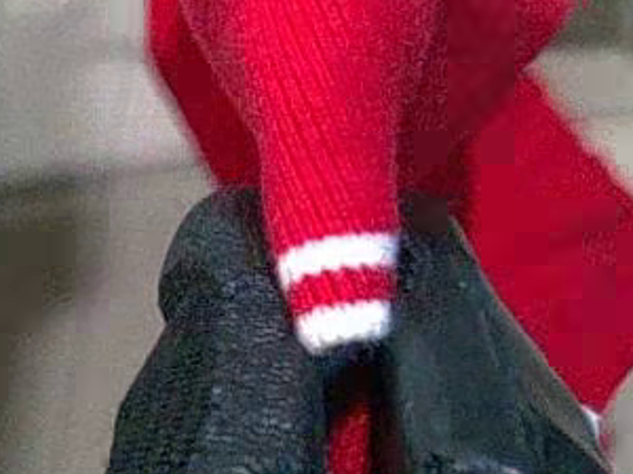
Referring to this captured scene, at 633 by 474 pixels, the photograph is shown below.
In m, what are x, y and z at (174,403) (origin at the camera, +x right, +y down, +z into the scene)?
(-0.010, 0.012, 0.061)

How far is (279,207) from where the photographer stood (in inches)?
2.63

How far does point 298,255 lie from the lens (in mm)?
65

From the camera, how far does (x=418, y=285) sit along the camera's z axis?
0.225ft

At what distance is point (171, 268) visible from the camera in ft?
0.24

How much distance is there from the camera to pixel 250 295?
6.6 centimetres

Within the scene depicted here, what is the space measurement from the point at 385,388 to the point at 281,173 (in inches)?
0.71

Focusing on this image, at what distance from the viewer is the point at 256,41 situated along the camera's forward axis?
69 mm

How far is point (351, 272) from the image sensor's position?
64 mm

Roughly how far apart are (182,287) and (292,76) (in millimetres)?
19

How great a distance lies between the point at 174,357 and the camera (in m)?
0.06

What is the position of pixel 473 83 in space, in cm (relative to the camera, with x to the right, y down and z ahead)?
(1.7, -1.7, 9.3)

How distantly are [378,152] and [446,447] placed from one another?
22 mm

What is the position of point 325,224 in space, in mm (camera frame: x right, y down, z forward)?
(1, -1, 65)

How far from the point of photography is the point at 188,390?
61 millimetres
